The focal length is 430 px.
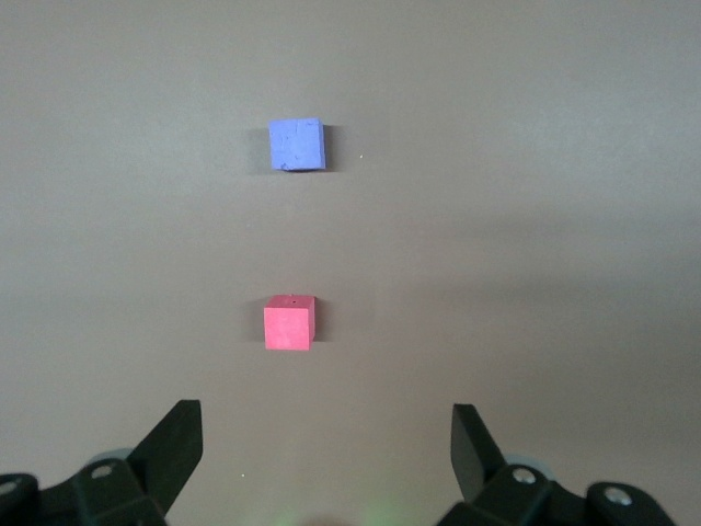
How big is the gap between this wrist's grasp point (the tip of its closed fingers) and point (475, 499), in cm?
8.0

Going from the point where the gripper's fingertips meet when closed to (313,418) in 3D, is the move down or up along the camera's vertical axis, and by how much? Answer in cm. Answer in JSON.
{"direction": "down", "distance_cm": 17.0}

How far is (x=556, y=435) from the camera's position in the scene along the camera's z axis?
64.2 centimetres

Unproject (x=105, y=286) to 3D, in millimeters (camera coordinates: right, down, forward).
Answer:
(-369, 28, 626)

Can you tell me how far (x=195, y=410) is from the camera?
0.15 m

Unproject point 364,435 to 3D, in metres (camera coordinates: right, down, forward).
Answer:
(0.016, 0.260, 0.656)

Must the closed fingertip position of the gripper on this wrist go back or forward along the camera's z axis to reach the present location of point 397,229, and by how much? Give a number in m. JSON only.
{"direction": "forward", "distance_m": 0.428}

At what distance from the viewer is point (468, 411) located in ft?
0.49

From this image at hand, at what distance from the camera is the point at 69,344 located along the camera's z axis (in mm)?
646

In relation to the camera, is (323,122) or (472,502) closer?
(472,502)

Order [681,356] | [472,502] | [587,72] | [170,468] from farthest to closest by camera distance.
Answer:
[681,356], [587,72], [170,468], [472,502]

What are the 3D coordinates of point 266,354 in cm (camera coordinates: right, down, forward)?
(-13.1, 13.0, 63.6)

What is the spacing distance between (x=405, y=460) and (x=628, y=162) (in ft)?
1.76

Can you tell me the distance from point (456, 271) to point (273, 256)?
0.26 metres

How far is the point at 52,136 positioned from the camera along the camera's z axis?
585 millimetres

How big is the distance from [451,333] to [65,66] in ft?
2.12

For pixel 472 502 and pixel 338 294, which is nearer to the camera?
pixel 472 502

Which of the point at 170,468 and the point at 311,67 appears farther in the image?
the point at 311,67

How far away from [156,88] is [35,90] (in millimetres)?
167

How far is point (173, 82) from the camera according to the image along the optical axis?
566 mm

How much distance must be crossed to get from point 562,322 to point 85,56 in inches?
29.63

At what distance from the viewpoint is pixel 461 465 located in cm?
14.0

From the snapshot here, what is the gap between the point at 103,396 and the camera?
0.66 metres

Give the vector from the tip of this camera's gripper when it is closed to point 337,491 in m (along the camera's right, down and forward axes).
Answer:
(-0.016, 0.297, 0.514)

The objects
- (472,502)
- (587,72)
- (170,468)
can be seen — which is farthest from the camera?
(587,72)

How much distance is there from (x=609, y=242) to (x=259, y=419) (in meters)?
0.57

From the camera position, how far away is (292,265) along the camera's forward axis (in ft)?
1.99
